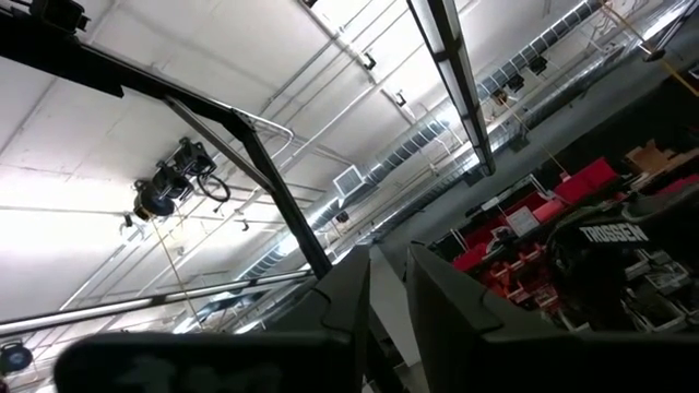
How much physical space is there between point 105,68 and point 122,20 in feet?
4.923

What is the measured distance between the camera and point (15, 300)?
278.0cm

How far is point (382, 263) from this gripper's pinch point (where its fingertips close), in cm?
533.7

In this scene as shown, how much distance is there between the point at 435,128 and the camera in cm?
378.1

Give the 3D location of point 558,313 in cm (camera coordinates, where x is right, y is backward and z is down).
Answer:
(116.1, -196.3, 64.6)

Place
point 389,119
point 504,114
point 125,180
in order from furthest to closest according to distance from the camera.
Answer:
1. point 504,114
2. point 389,119
3. point 125,180

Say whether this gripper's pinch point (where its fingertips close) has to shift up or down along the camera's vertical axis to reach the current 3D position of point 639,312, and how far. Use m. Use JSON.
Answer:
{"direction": "down", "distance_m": 0.568}

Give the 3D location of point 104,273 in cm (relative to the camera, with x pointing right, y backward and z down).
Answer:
(-219.6, -310.8, 66.5)

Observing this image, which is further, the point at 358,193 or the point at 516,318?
the point at 358,193

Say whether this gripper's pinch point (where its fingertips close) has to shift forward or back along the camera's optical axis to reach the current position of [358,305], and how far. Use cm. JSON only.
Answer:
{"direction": "back", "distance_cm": 4.0}

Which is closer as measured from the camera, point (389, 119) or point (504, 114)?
point (389, 119)

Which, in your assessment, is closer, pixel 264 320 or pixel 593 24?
pixel 593 24

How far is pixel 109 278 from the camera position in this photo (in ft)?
10.524

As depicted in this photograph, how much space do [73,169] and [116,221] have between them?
2.129ft

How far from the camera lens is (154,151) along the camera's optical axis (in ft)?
7.988

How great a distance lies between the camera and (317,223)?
428.4 cm

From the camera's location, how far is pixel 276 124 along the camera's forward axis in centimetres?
286.7

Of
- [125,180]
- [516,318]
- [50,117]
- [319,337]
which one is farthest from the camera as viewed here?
[125,180]

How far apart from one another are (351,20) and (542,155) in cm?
320.4

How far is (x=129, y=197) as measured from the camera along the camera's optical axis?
8.599ft

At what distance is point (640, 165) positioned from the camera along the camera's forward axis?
3.579 m

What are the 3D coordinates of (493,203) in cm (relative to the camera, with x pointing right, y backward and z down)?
(166.0, -413.3, 5.8)

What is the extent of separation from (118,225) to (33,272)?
26.83 inches

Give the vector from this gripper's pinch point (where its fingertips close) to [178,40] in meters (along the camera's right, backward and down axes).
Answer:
(-0.960, -1.814, -0.885)

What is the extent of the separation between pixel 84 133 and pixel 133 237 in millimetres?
1168

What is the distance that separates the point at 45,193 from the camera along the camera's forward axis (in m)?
2.214

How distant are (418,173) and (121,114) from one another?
11.291 ft
